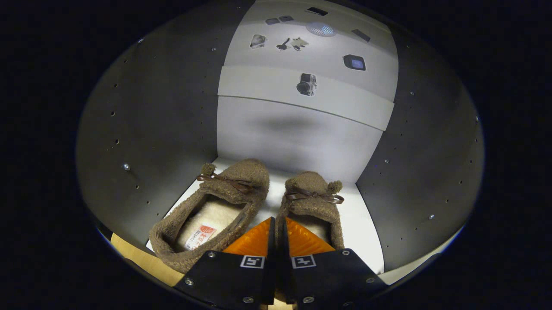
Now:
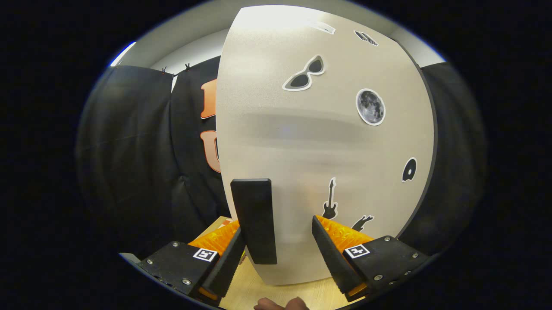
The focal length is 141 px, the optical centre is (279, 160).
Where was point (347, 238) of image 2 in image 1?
moved
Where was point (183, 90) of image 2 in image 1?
out of view
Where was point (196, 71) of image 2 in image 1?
out of view
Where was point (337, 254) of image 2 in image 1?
on the gripper
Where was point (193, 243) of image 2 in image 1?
on the gripper
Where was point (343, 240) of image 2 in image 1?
moved
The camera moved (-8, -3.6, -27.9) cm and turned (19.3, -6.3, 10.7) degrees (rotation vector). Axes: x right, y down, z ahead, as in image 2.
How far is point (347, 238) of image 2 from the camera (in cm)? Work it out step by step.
Same point in image 1: it moved, so can't triangulate
Depth ≈ 9.0 cm
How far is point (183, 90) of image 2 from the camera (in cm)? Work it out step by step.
Same point in image 1: out of view, so can't triangulate
Depth ≈ 60.9 cm
